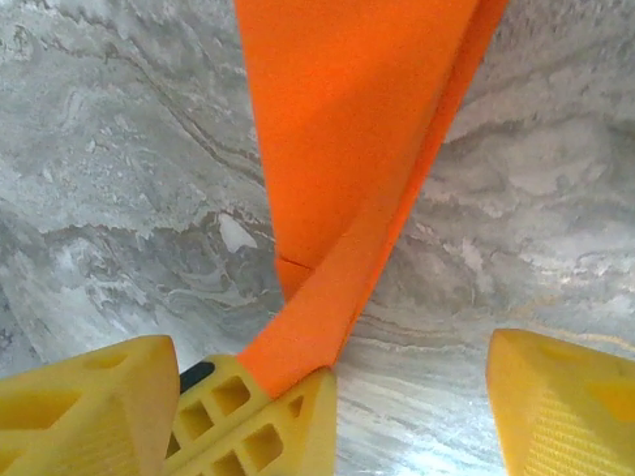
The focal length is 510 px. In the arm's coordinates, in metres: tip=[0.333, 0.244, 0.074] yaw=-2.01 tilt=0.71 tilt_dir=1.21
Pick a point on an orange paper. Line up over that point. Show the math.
Orange paper: pixel (365, 43)
Where the gripper would land: (475, 220)
Gap right in the image: about -0.033 m
Gap up in the image: about 0.042 m
Image right, in the arm's axes = (cos(yaw), sin(yaw)) = (cos(-2.01), sin(-2.01)) = (-0.425, -0.905)
Image up, in the arm's axes = (-sin(yaw), cos(yaw)) = (0.905, -0.425)
Move = gap right * image right + gap up * image up = -0.033 * (-0.425, -0.905) + 0.042 * (0.905, -0.425) = (0.052, 0.012) m
Target = tip + move = (0.333, 0.244) + (0.052, 0.012) = (0.385, 0.256) m
Distance to move = sqrt(0.052^2 + 0.012^2) = 0.053 m
Lined up before the move (within 0.02 m)? 0.053 >= 0.02, so no
